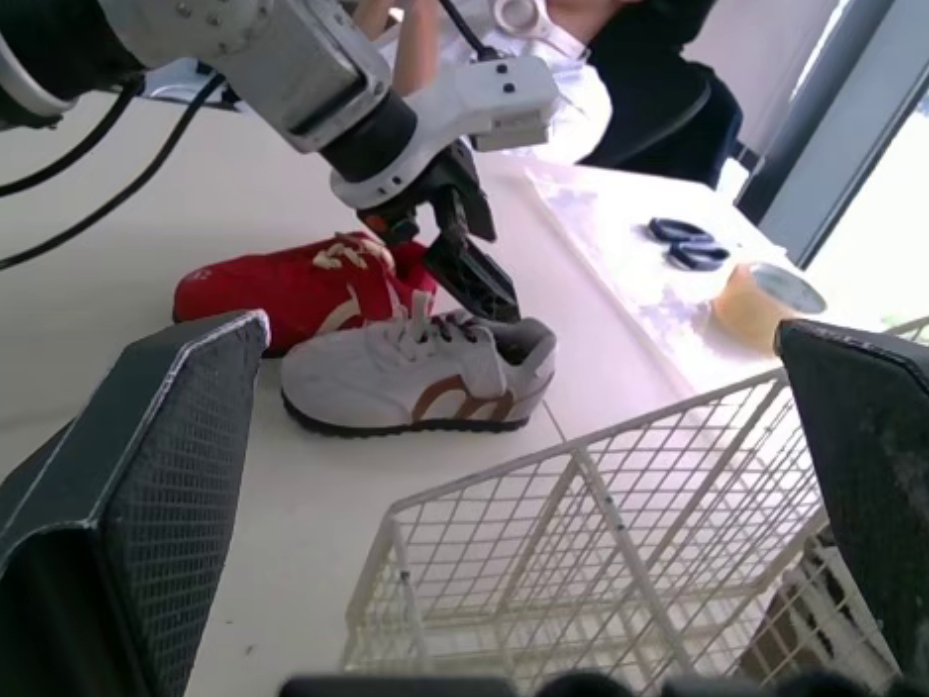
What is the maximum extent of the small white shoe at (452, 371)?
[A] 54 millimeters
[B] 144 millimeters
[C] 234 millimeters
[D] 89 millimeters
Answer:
B
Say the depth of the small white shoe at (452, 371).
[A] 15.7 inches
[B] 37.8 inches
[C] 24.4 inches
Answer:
A
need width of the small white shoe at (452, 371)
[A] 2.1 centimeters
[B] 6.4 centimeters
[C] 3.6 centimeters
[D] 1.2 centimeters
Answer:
B
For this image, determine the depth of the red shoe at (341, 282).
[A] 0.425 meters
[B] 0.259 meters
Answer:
A
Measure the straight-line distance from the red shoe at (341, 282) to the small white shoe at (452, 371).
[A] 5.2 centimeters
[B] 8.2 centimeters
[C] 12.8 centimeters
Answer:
B
